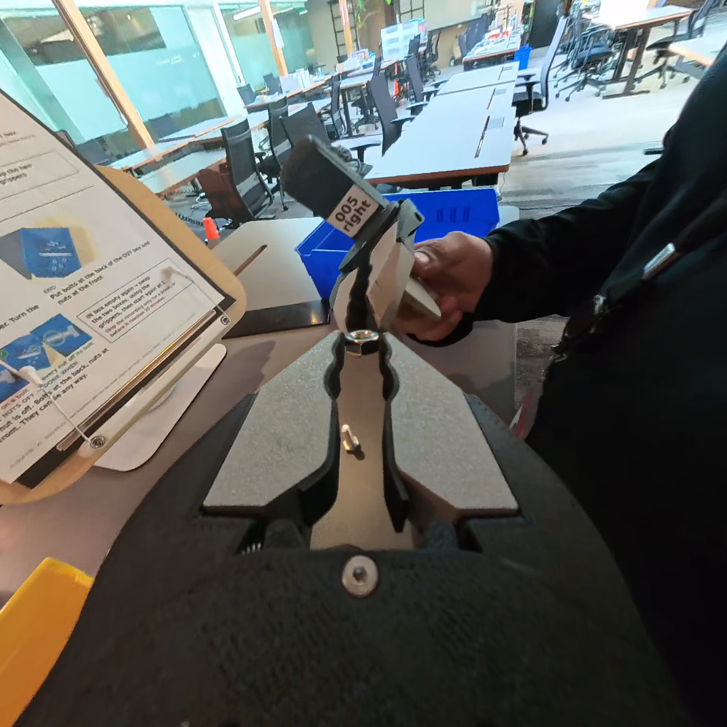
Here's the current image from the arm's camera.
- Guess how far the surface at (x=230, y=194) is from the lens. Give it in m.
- 2.570 meters
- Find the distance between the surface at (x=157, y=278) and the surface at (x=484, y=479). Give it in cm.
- 44.5 centimeters
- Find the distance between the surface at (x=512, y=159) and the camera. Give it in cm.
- 337.9 centimeters
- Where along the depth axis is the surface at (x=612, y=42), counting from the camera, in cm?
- 405.2 centimeters
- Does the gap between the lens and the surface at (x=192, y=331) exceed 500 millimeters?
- no
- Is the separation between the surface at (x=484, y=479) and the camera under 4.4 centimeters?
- no
